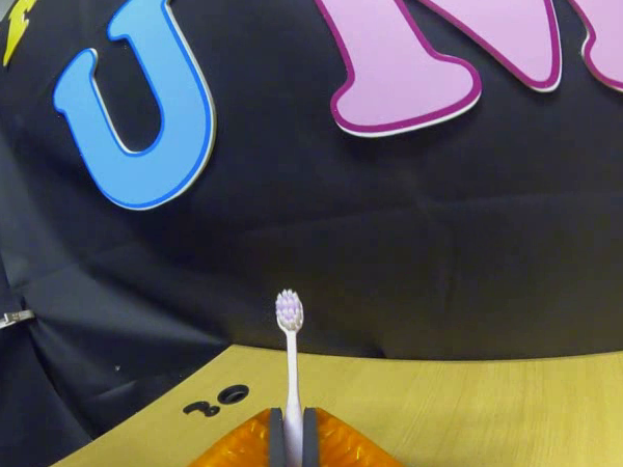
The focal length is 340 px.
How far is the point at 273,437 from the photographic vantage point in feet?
0.32

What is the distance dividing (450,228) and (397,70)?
0.16 metres

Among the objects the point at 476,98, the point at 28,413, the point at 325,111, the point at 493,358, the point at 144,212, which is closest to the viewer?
the point at 476,98

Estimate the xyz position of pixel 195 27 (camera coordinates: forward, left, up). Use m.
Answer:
(0.277, 0.113, 0.254)

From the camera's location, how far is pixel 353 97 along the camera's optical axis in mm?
263

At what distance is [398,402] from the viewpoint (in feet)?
1.11

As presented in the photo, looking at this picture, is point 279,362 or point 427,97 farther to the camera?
point 279,362

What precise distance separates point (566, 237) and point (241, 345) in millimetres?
544

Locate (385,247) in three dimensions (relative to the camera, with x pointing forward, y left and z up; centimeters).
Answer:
(32.9, -7.4, -1.5)

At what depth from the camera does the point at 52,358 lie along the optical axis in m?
0.63

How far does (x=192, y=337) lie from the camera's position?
1.986 ft

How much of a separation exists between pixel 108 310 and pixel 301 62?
0.68 m

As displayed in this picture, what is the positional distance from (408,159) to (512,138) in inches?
3.71

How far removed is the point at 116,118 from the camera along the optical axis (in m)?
0.37

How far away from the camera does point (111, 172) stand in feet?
1.39

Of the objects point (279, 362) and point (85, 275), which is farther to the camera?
point (85, 275)

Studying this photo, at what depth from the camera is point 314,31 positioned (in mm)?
244

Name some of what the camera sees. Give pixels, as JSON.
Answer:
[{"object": "slim white toothbrush", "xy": [291, 348]}]
